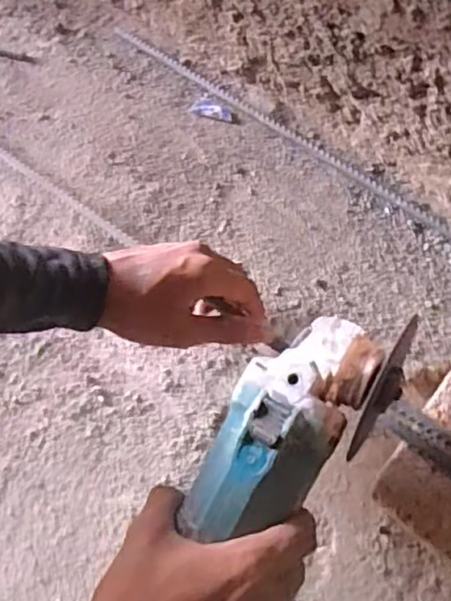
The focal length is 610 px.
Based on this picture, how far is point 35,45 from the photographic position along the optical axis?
685 mm

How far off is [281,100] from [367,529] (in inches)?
16.07

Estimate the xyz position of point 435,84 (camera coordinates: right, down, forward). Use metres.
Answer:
(0.169, -0.176, 0.473)

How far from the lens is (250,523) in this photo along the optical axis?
348 millimetres

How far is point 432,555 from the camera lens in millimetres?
446

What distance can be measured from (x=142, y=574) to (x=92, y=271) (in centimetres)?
19.2

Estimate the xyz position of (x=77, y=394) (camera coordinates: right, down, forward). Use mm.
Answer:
(-121, 73, 512)

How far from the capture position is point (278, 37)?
549mm

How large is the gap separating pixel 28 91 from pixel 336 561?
548mm

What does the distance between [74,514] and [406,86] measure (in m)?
0.43

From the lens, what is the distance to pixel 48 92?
0.65 metres

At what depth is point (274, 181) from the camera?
59.0 cm

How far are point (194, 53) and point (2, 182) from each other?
0.25m

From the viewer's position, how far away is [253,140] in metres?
0.61

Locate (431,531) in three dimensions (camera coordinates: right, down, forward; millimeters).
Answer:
(133, 145, 410)

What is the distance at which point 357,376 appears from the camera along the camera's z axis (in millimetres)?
363

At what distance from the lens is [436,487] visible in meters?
0.42
